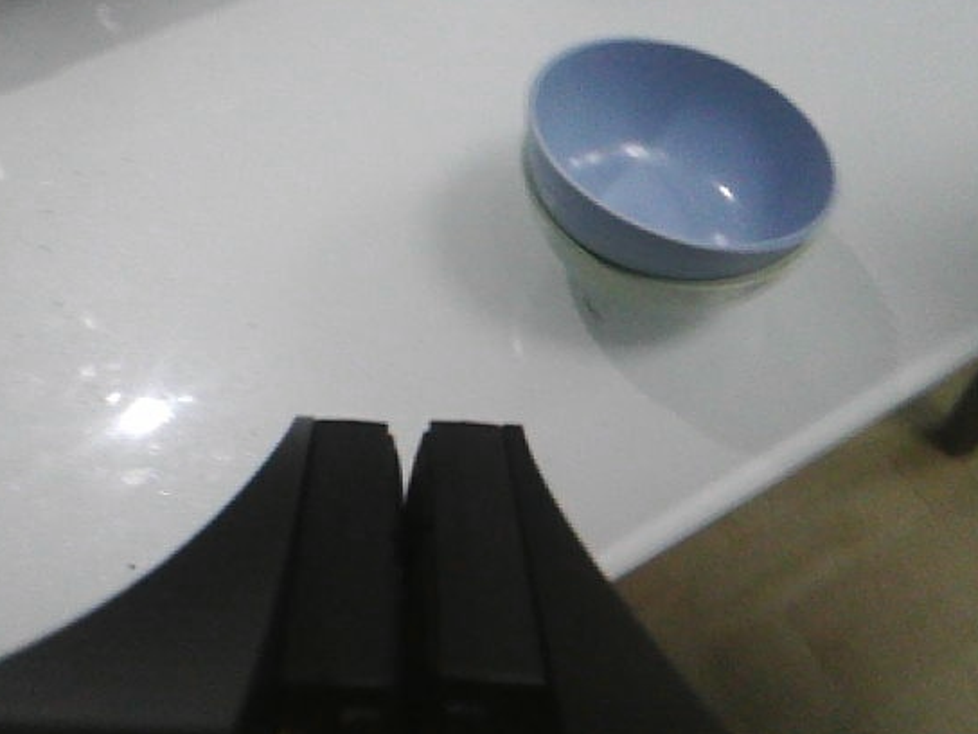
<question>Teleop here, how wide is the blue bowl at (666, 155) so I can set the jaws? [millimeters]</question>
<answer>132 mm</answer>
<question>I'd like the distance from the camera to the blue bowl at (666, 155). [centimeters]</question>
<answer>43.7 cm</answer>
